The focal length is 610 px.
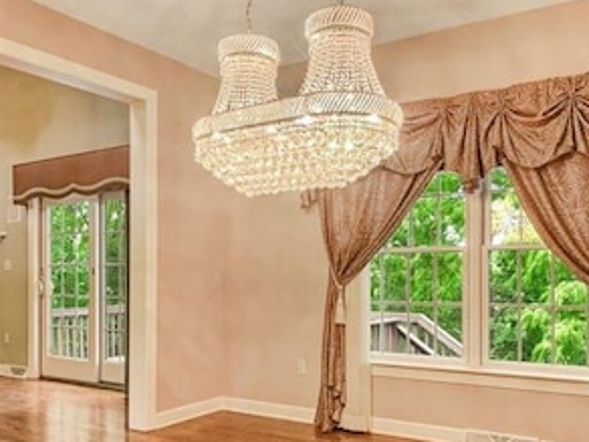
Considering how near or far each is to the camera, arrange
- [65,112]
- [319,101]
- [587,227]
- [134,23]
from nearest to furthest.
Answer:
1. [319,101]
2. [587,227]
3. [134,23]
4. [65,112]

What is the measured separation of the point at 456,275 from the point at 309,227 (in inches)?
47.1

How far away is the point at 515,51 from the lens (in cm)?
389

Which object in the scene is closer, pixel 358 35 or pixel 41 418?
pixel 358 35

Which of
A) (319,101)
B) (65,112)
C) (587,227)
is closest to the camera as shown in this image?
(319,101)

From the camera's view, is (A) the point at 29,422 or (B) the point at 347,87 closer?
(B) the point at 347,87

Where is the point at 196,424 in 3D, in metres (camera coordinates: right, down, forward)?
(-0.73, 1.55, 4.51)

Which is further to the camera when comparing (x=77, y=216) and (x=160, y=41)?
(x=77, y=216)

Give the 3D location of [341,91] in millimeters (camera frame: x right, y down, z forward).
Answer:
(182, -470, 2287)

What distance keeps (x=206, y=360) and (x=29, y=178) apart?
3376mm

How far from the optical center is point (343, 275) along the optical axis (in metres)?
4.36

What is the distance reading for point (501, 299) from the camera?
393 cm

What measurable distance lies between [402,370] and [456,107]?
1.82 meters

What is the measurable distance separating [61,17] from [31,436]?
2829 millimetres

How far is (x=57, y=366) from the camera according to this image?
661 centimetres

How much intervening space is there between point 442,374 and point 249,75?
2452 millimetres

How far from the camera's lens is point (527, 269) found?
385 cm

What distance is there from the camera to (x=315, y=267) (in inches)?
182

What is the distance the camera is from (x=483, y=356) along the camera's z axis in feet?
12.8

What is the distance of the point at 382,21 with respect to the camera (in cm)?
408

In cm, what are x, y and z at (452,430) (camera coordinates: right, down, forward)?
(107, 142, 391)

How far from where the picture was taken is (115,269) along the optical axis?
635 cm

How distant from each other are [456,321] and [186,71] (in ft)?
9.28
